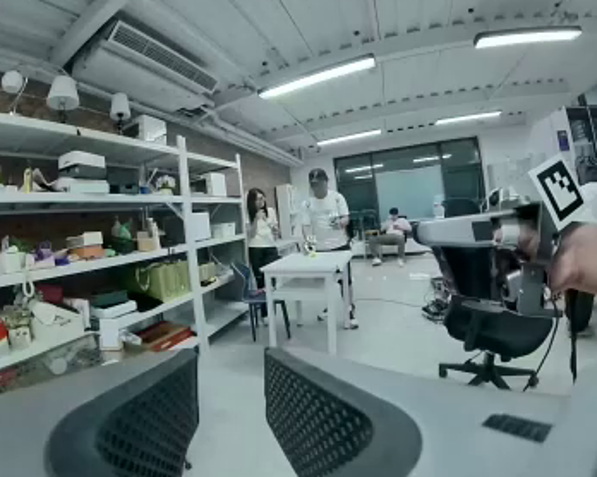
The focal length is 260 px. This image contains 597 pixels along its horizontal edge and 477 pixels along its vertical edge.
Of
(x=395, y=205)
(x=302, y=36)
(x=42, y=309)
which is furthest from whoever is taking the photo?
(x=395, y=205)

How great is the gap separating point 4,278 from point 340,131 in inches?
207.69

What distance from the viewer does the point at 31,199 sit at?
84.1cm

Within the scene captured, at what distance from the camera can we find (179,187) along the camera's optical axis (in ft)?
7.734

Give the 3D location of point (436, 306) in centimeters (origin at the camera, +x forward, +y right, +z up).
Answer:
(250.9, 137.1, -66.4)

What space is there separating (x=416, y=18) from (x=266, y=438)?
3.345 metres

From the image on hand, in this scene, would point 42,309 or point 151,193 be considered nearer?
point 42,309

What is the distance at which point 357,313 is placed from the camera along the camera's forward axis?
2.892 m

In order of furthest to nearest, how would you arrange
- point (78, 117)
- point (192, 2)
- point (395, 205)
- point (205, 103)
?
point (395, 205)
point (205, 103)
point (78, 117)
point (192, 2)

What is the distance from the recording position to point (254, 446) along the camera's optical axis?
3.750ft

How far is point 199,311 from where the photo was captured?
2.057 m

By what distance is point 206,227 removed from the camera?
2262 mm

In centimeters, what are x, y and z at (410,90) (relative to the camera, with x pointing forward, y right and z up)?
(349.9, 174.4, 212.5)

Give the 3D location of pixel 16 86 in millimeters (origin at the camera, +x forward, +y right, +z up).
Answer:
(726, -1461, 825)

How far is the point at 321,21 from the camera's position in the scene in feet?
6.120

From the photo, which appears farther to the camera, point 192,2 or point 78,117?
point 78,117

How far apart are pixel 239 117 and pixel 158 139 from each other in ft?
7.297

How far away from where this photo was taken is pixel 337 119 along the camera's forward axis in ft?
13.826

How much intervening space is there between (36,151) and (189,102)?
1.576m

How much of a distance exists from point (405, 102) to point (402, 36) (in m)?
1.896

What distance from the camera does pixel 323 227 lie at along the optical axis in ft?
8.832

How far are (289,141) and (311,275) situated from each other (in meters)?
4.031

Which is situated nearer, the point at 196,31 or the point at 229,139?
the point at 196,31
